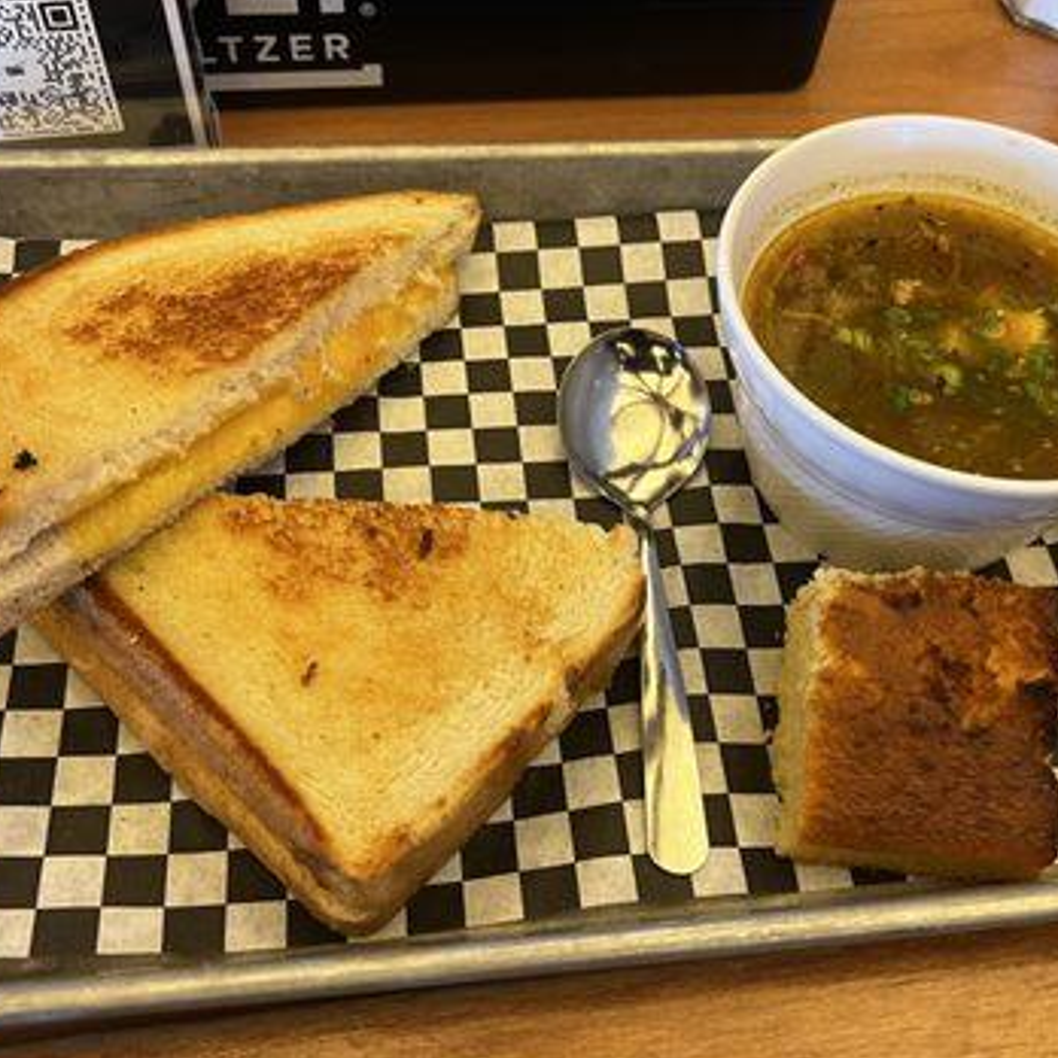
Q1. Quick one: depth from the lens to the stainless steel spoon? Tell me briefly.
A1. Close to 423 mm.

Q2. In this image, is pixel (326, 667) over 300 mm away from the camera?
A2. Yes.

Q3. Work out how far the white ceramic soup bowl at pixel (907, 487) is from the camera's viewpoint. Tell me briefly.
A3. 370 mm from the camera.

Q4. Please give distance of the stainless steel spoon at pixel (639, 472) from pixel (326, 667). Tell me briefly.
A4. About 92 mm.

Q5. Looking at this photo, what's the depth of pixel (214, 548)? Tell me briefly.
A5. I'd say 393 mm.

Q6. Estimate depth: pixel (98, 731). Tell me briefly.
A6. 385 mm.

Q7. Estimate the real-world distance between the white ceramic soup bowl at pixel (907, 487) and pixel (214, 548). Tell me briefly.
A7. I get 146 mm.

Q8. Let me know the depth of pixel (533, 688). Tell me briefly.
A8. I'd estimate 376 mm.

